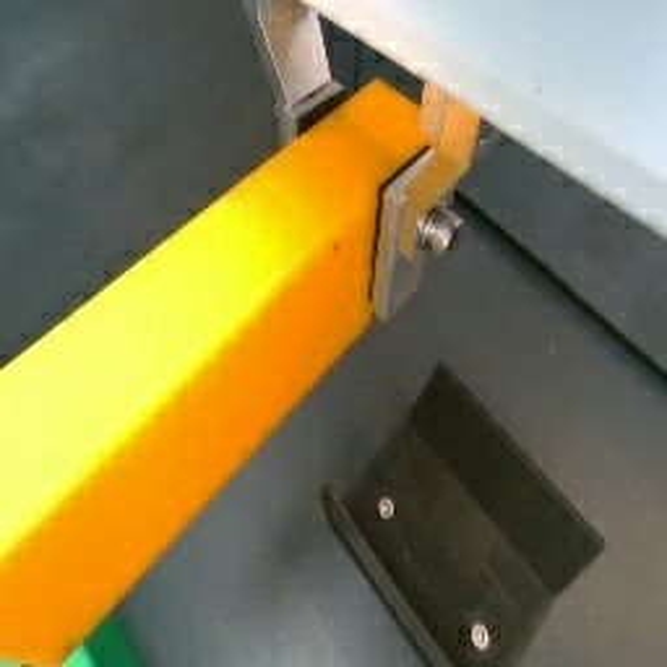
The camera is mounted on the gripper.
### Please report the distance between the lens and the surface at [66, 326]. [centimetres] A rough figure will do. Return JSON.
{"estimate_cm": 10}

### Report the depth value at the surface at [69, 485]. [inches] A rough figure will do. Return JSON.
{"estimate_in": 3}

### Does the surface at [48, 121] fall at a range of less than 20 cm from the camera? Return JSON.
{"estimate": false}

